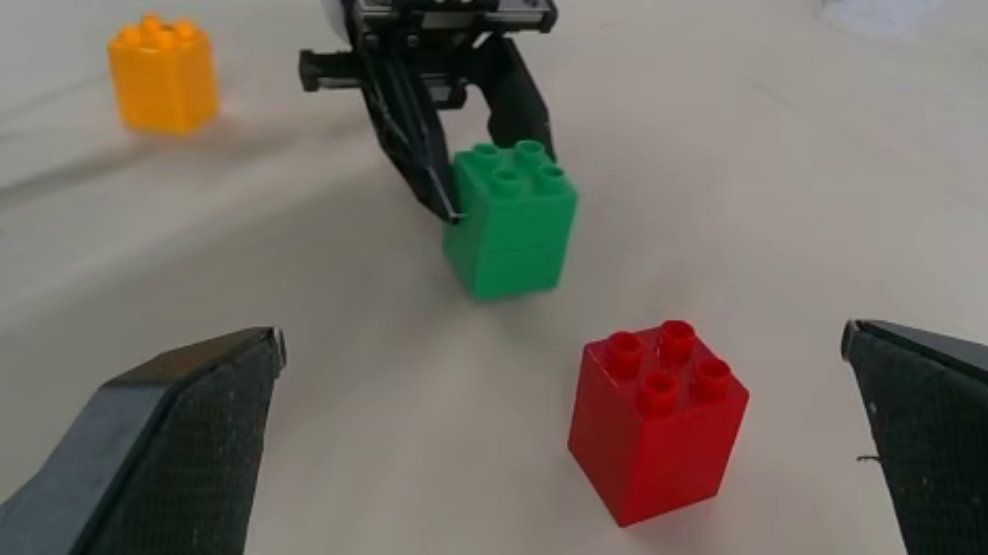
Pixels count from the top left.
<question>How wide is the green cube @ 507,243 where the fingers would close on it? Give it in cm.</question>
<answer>3.4</answer>
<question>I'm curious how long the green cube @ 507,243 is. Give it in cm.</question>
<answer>5.2</answer>
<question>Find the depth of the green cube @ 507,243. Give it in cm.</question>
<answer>26.9</answer>
